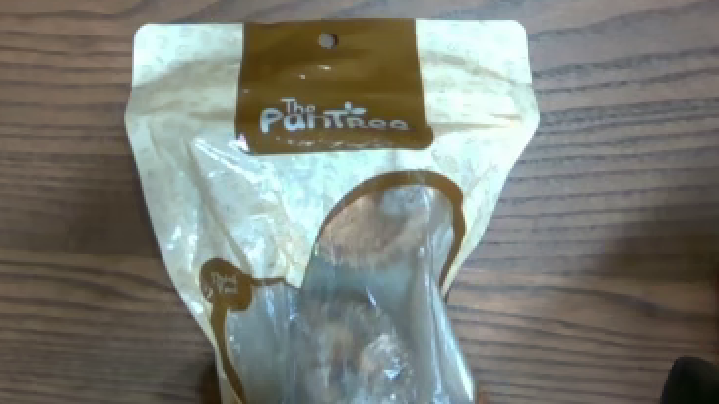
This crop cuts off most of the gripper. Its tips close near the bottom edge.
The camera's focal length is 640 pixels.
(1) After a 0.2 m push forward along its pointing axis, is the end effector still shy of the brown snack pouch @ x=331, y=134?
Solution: Nope.
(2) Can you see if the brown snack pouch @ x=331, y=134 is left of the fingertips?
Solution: Nope.
